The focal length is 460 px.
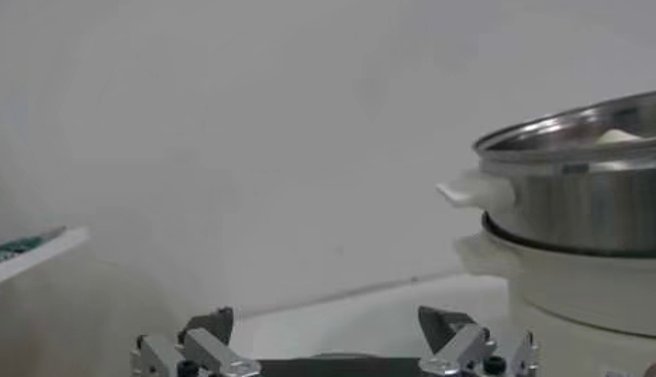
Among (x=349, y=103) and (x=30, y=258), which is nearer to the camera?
(x=30, y=258)

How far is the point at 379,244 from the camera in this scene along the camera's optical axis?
716 mm

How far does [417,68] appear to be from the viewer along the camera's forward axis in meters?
0.68

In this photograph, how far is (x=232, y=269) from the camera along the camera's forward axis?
729 millimetres

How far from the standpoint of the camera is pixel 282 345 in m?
0.60

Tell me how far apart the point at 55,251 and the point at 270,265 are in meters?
0.31

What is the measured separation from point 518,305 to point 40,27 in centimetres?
74.7

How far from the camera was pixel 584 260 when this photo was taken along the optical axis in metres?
0.31

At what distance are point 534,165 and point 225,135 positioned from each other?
47.7 centimetres

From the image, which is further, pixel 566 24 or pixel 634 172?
pixel 566 24

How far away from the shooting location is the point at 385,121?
2.257 feet

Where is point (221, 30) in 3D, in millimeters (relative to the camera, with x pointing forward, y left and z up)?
(675, 156, 230)

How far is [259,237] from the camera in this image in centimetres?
72.0

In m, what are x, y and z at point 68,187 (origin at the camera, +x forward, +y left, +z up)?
(0.718, 0.417, 0.001)

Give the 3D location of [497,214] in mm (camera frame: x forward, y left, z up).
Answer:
(393, -141, -22)

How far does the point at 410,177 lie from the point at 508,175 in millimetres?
342

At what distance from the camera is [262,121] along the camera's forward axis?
69.3cm

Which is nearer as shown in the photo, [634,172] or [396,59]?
[634,172]

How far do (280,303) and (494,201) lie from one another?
1.496 ft

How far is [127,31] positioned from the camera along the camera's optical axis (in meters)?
0.68

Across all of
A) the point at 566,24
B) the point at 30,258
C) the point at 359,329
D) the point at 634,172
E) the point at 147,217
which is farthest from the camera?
the point at 147,217

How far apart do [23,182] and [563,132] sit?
77.4 centimetres

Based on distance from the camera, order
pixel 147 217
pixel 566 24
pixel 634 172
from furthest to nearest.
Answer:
1. pixel 147 217
2. pixel 566 24
3. pixel 634 172
